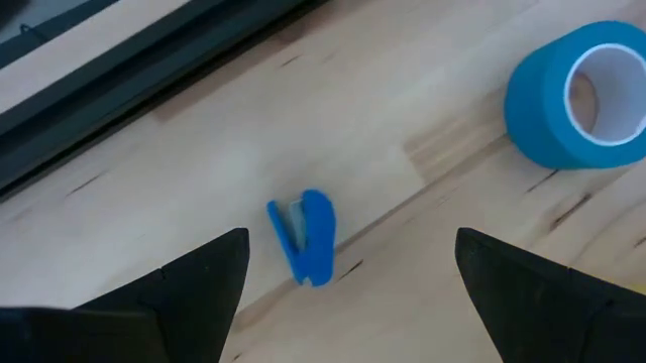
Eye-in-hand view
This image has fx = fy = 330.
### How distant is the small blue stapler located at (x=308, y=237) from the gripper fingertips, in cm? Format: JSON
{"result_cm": 2.7}

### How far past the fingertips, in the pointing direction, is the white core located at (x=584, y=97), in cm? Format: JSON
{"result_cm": 6.8}

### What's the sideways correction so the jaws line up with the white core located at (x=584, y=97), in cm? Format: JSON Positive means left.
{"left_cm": -11.7}

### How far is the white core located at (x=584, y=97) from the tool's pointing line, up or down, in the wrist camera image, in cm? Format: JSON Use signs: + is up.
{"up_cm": 4.2}

